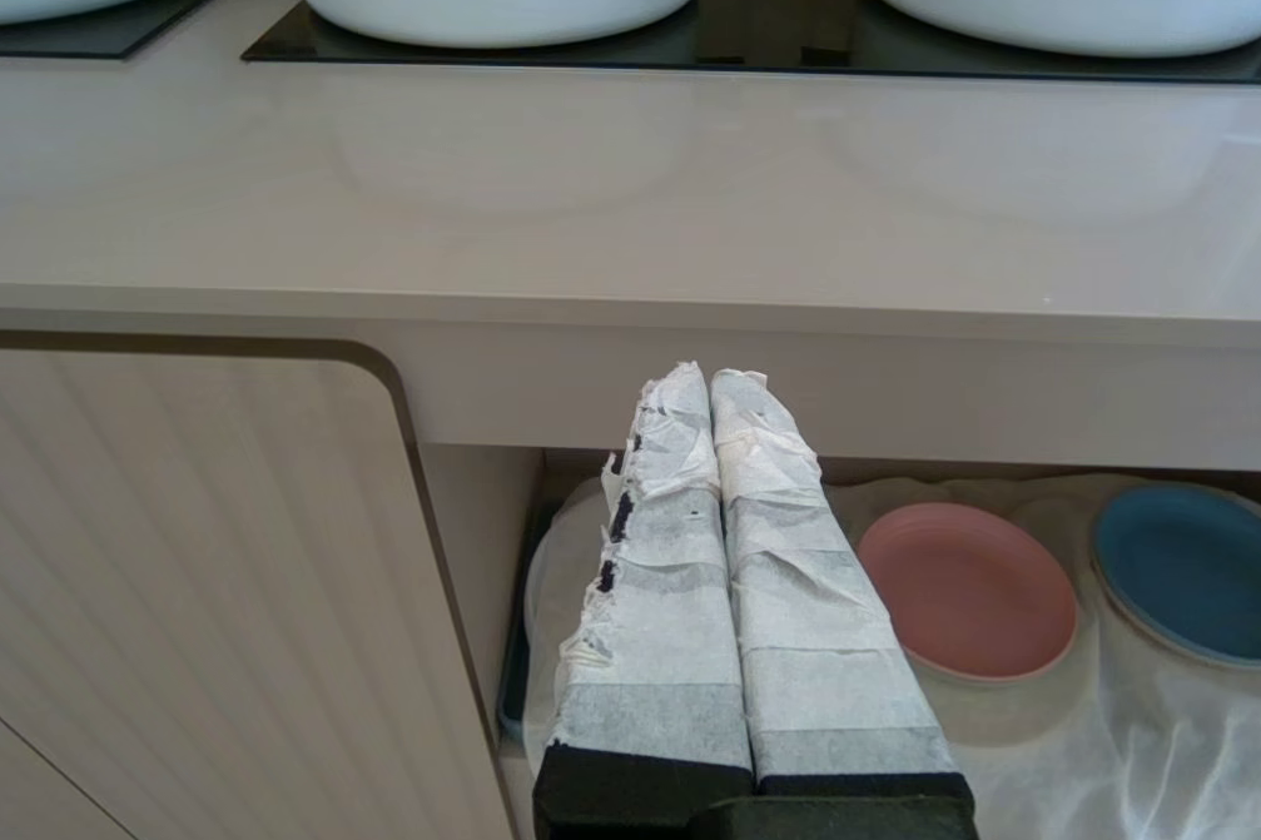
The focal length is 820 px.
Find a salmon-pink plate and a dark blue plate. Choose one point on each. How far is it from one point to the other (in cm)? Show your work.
Salmon-pink plate: at (968, 591), depth ≈ 74.7 cm
Dark blue plate: at (1209, 575), depth ≈ 74.5 cm
Gap in the image plane ≈ 22.2 cm
Depth gap = 74.7 - 74.5 = 0.2 cm
Total distance = √(gap in the image plane² + depth gap²) = √(22.2² + 0.2²) = 22.2 cm
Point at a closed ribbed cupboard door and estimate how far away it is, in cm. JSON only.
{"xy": [127, 587], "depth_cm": 52.2}
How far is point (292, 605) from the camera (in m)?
0.525
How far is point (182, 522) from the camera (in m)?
0.473
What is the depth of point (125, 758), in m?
0.701
